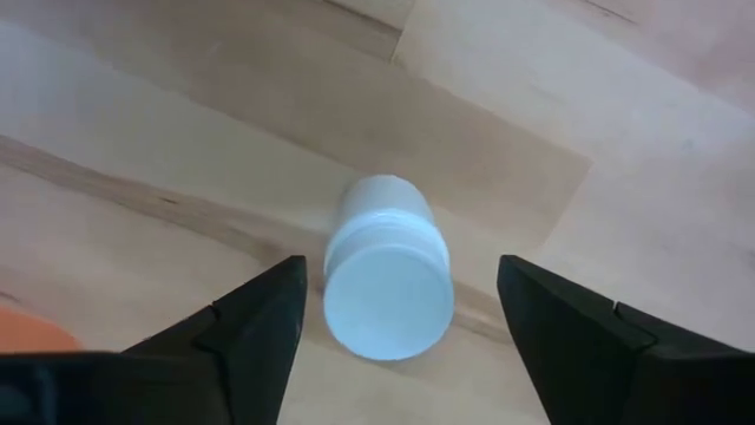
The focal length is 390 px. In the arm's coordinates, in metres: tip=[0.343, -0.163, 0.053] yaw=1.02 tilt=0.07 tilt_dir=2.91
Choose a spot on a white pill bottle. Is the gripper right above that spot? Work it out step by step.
White pill bottle: at (389, 299)
Going straight down, the gripper lands at: (412, 277)
Offset right in the picture ≈ -0.006 m
Offset up in the picture ≈ -0.002 m
Picture right, in the arm's axes = (cos(yaw), sin(yaw)) = (cos(1.02), sin(1.02)) = (0.523, 0.852)
Picture up, in the arm's axes = (-sin(yaw), cos(yaw)) = (-0.852, 0.523)
Move = offset right × picture right + offset up × picture up = -0.006 × (0.523, 0.852) + (-0.002) × (-0.852, 0.523) = (-0.001, -0.006) m
New position = tip + move = (0.343, -0.163) + (-0.001, -0.006) = (0.342, -0.169) m
Length of the move = √((-0.001)² + (-0.006)²) = 0.006 m
Lined up (within 0.02 m)? 0.006 < 0.02, so yes
